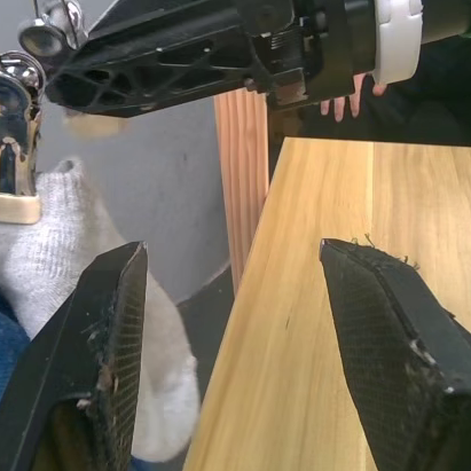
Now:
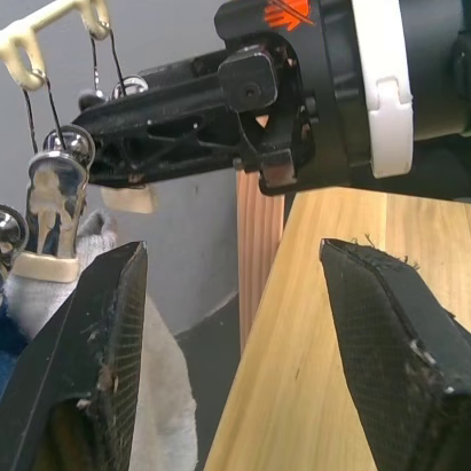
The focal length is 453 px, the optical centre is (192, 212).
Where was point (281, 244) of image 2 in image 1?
[267, 199]
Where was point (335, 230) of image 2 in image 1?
[321, 184]
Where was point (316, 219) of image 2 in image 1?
[303, 172]
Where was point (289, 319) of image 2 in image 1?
[278, 270]
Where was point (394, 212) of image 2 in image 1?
[381, 160]
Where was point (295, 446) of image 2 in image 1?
[287, 390]
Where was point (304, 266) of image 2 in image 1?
[291, 218]
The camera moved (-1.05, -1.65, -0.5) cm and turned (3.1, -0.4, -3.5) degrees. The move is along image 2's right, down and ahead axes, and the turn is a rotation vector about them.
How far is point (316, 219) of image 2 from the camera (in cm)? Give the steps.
In image 1: (303, 172)
Lens distortion: small
Corrected for the turn = (303, 172) rotated by (-3.1, 0.4, 3.5) degrees = (308, 203)
Shift in y = 203 - 219 = -16 px
Pixels from centre = 203 - 212 = -9 px
Depth = (focal length × move down - pixels from centre × move ahead) / shift = (453 × (-1.65) - (-9) × (-0.5)) / (-16) = (-747.45 - 4.5) / (-16) = -751.95 / (-16) = 47.0 cm
